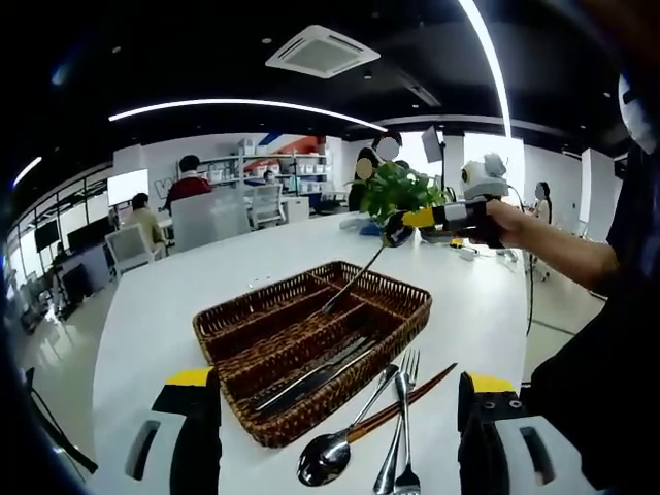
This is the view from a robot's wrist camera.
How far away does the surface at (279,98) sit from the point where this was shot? around 289.4 centimetres
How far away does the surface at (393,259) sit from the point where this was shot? around 64.2 centimetres
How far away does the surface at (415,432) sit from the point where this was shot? around 17.7 centimetres
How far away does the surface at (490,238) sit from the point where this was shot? around 28.8 centimetres
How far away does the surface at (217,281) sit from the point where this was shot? around 53.8 centimetres
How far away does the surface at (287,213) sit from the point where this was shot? around 278.4 centimetres
